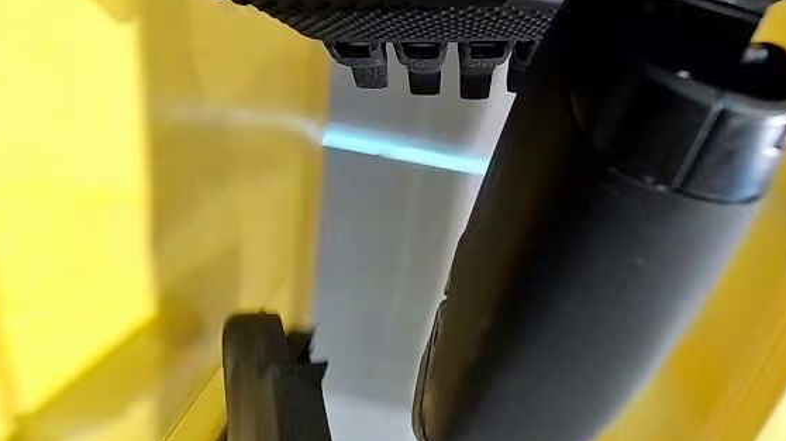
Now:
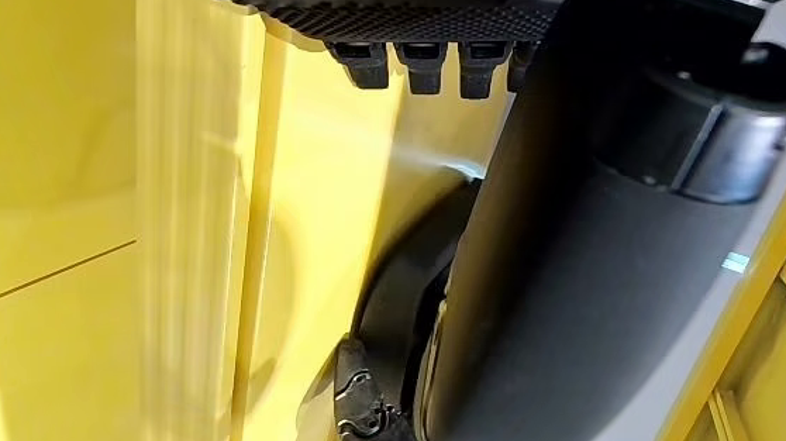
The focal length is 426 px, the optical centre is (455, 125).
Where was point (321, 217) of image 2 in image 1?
[83, 155]
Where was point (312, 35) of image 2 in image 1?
on the gripper
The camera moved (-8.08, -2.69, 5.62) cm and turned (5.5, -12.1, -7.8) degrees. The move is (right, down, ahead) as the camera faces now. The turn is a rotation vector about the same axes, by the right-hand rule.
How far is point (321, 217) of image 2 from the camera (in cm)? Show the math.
Match in image 1: (83, 155)
Lens distortion: small
With the camera's turn undone = (83, 155) rotated by (-5.5, 12.1, 7.8) degrees = (214, 151)
Shift in x = 214 - 321 = -107 px
Pixels from centre = 214 - 455 = -241 px
Depth = (focal length × move right - pixels from centre × move ahead) / shift = (426 × (-8.08) - (-241) × 5.62) / (-107) = (-3442.08 - (-1354.42)) / (-107) = -2087.66 / (-107) = 19.5 cm
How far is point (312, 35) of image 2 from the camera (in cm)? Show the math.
Match in image 1: it moves with the camera, so can't triangulate
Depth ≈ 9.8 cm
